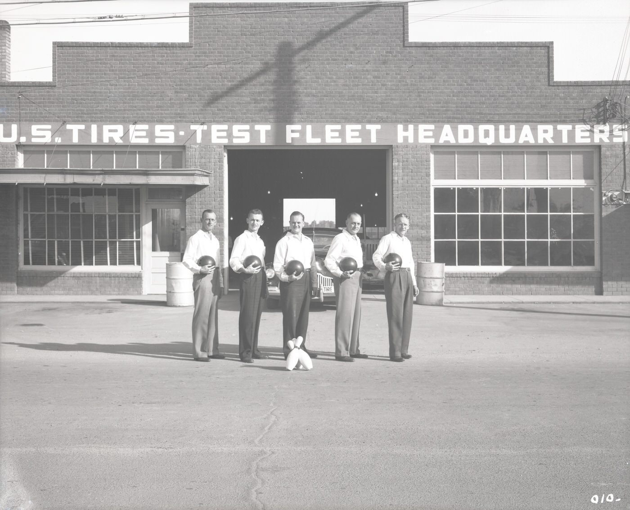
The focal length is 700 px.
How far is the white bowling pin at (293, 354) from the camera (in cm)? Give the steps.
Edge pixels: (294, 338), (291, 370)
Physical size ≈ 38.7 cm
Apparent size = √((294 − 291)² + (370 − 338)²) = 32 px
Depth = focal length × physical size / apparent size = 700 × 38.7 / 32 = 846.6 cm
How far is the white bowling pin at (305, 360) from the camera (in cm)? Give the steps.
Edge pixels: (301, 348), (306, 370)
Physical size ≈ 26.5 cm
Apparent size = √((306 − 301)² + (370 − 348)²) = 23 px
Depth = focal length × physical size / apparent size = 700 × 26.5 / 23 = 806.5 cm
